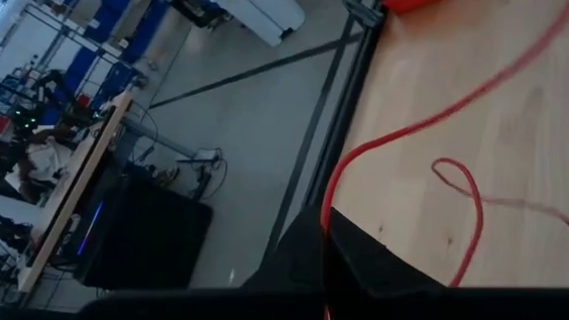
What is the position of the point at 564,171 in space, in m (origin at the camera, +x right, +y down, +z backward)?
(0.218, 0.009, -0.243)

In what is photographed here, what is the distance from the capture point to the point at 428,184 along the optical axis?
32.1 cm

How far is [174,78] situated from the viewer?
4.334 metres

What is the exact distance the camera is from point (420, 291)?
0.042 metres

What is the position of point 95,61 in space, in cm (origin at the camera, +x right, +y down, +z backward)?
(-265.1, -138.8, -466.4)

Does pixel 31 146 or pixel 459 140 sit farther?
pixel 31 146

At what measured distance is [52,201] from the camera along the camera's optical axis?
84.51 inches

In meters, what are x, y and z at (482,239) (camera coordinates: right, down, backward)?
(0.166, 0.067, -0.264)

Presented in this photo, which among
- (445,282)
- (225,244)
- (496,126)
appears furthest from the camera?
(225,244)

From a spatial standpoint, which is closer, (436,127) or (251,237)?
(436,127)

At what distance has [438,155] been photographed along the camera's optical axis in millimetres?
327

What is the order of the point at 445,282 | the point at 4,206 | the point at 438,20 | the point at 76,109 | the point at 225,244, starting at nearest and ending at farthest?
the point at 445,282, the point at 438,20, the point at 225,244, the point at 76,109, the point at 4,206

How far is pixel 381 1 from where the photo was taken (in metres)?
0.450

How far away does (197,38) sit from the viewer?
4.338 m

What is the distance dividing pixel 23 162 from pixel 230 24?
2312mm

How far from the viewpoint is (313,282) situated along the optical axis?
59mm

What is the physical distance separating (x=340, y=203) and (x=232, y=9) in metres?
2.241

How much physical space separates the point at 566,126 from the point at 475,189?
0.277 ft

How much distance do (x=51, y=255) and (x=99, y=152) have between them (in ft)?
2.018

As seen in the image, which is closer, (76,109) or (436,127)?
(436,127)

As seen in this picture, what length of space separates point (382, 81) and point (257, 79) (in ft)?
7.280

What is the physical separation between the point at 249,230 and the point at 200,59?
8.949 feet

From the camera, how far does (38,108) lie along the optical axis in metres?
2.472
